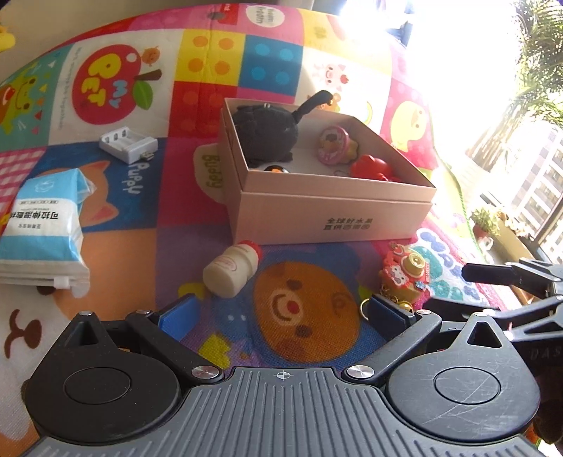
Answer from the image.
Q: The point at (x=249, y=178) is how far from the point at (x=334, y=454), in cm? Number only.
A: 15.9
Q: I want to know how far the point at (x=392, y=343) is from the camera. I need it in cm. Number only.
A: 7.4
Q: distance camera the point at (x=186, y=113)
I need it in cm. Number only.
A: 34.5
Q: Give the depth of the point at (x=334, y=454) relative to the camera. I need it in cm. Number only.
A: 3.5
